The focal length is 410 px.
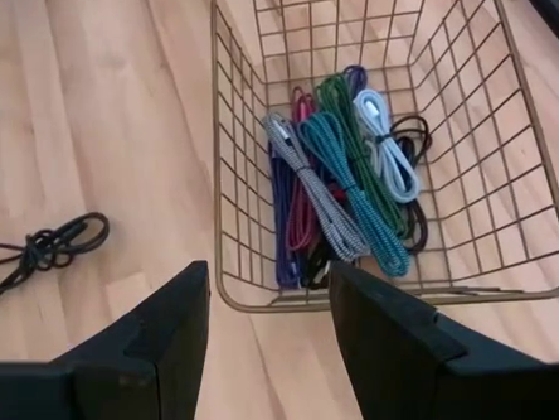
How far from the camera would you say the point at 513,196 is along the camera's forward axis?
0.401 m

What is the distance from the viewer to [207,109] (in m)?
0.460

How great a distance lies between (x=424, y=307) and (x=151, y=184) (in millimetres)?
397

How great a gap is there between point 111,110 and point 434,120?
1.182 feet

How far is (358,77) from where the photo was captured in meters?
0.445

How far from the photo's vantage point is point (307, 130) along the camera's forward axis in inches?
15.68

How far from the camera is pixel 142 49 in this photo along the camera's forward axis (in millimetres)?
492

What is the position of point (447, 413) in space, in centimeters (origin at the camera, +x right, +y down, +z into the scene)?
(2.5, 3.0, 6.3)

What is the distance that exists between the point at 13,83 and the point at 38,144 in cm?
10.6

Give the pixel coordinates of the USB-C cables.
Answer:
(341,183)

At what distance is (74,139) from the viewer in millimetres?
463

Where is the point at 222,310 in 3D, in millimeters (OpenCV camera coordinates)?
(-56, 97, 393)

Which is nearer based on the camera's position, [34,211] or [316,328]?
[316,328]

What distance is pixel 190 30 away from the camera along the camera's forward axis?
0.495m

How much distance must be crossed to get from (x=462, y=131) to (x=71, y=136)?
16.96 inches

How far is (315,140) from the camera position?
39.7 cm

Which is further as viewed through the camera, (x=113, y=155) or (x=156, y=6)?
(x=156, y=6)
